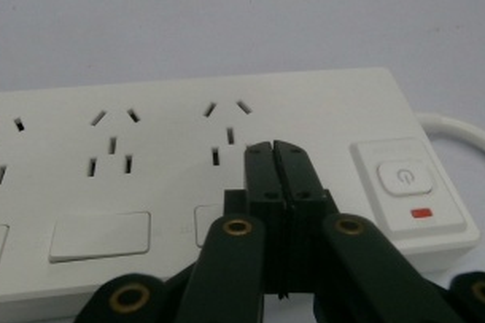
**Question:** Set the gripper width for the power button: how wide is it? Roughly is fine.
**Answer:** My estimate is 2 cm.

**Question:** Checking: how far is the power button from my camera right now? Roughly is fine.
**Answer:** It's about 12 cm away.

